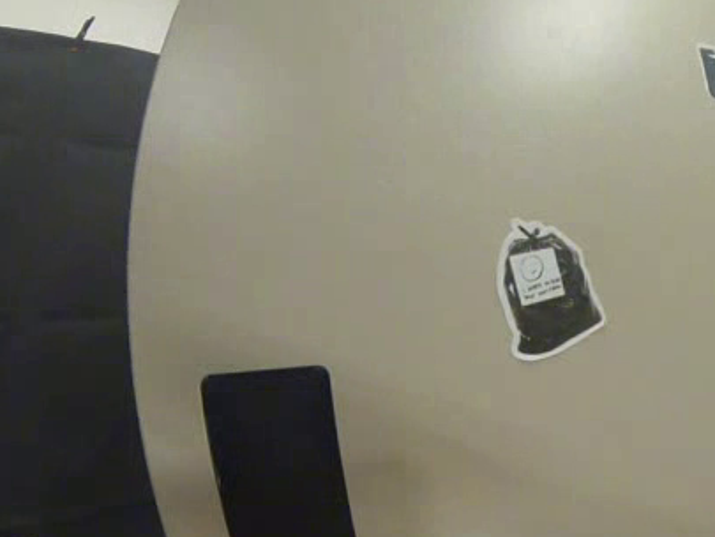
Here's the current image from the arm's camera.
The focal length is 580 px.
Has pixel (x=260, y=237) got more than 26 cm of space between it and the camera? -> no
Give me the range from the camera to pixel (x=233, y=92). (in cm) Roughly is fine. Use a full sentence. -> The z-distance from the camera to pixel (x=233, y=92) is 15 cm.
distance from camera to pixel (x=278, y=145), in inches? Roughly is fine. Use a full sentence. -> The range from the camera to pixel (x=278, y=145) is 6 in.
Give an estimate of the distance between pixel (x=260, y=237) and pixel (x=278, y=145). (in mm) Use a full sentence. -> Measured in 3D, the distance from pixel (x=260, y=237) to pixel (x=278, y=145) is 29 mm.
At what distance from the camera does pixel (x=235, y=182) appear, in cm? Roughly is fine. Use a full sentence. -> Measured from the camera, pixel (x=235, y=182) is 15 cm away.
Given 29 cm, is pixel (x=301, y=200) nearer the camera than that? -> yes
